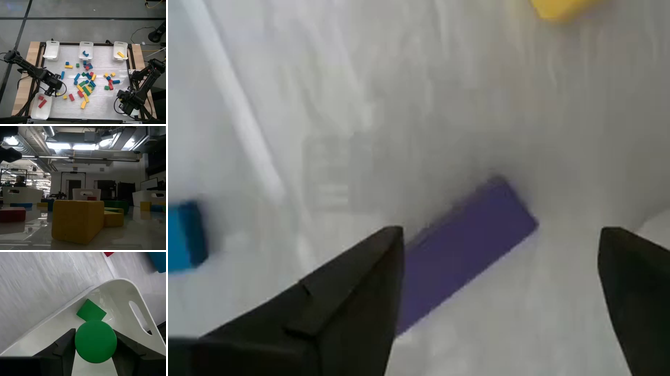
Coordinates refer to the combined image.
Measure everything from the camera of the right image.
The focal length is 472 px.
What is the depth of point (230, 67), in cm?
17.8
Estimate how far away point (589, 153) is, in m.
0.191
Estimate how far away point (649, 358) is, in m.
0.083
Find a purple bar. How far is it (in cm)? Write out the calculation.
Position in the image: (418, 271)
Opposite edges: (429, 226), (470, 280)
Size in pixels = √((470 − 429)² + (280 − 226)²) = 68 px
Actual size ≈ 2.6 cm
Distance = focal length × actual size ÷ size in pixels = 472 × 2.6 ÷ 68 = 18.0 cm
